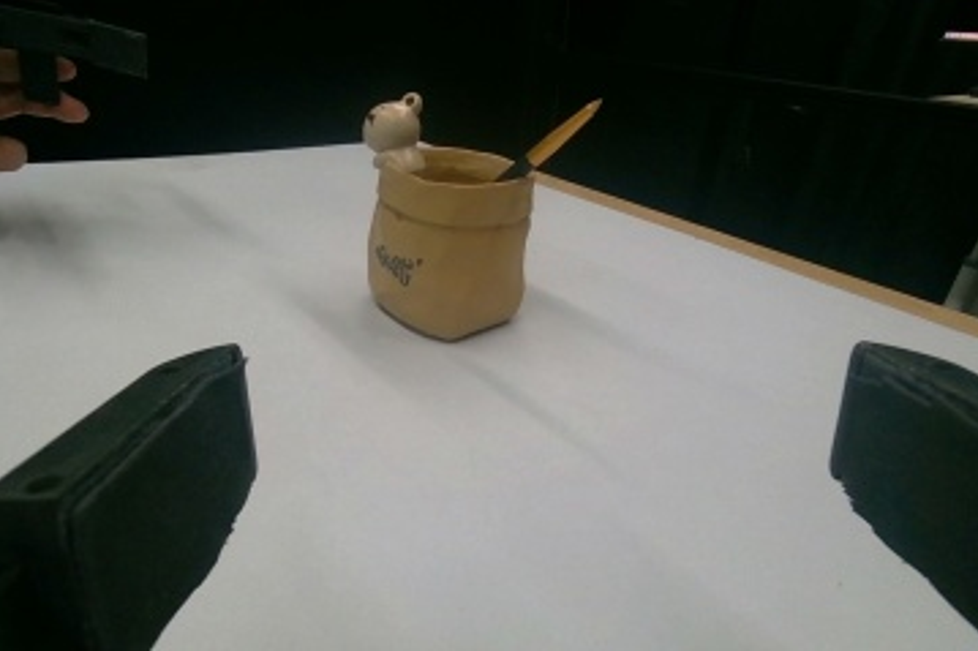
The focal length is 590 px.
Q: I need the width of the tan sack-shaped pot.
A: 75 mm.
